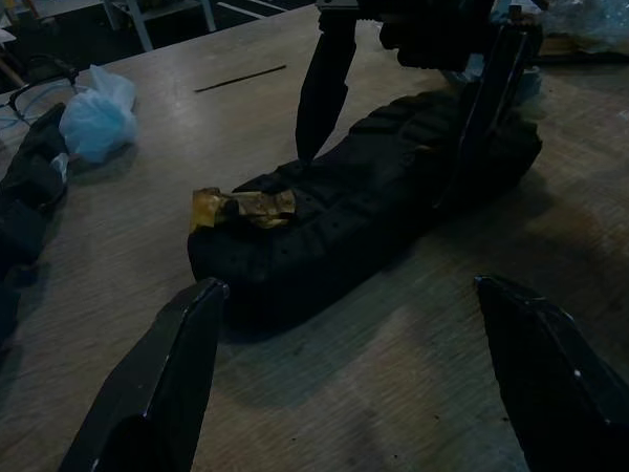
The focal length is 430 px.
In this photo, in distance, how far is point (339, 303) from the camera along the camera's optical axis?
0.198m

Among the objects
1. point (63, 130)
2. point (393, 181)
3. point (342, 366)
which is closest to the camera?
point (342, 366)

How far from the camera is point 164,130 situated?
0.360 meters

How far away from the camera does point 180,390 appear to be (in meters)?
0.073

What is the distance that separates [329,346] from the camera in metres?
0.182

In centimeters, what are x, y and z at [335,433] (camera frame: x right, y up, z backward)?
(0.8, -7.0, -15.3)

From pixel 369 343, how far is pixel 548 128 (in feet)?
0.695

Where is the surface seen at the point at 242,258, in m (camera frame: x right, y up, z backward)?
(-0.029, -0.009, -0.177)

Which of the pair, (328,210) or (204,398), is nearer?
(204,398)

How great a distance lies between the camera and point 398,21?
202 mm

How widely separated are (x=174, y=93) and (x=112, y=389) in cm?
39.8

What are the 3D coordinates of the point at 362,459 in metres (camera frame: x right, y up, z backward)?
(0.016, -0.076, -0.146)

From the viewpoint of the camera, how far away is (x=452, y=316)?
18.6cm

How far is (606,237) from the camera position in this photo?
0.211m

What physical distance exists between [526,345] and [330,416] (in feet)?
0.306

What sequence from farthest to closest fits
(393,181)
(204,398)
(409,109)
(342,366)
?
(409,109) → (393,181) → (342,366) → (204,398)

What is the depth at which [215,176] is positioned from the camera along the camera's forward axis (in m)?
0.299

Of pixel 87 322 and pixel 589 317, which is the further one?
pixel 87 322

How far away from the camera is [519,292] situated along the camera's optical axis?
9.2 centimetres

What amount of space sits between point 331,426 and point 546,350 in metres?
0.098

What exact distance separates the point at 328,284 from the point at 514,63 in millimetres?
122

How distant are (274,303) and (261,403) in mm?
38

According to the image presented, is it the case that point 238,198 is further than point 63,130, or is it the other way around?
point 63,130
